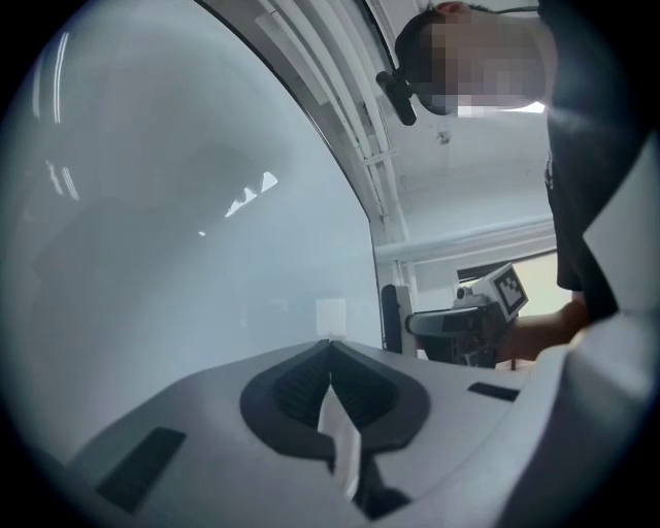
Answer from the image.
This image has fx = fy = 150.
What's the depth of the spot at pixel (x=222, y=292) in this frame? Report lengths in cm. 10.0 cm
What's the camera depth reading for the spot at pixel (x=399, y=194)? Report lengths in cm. 227.9 cm
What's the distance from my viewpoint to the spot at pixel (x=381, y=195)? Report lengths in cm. 188.8 cm
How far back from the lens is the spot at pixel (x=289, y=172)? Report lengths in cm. 19.5 cm
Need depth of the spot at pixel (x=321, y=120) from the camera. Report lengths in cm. 122.4 cm
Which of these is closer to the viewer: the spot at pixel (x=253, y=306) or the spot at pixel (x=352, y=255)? the spot at pixel (x=253, y=306)
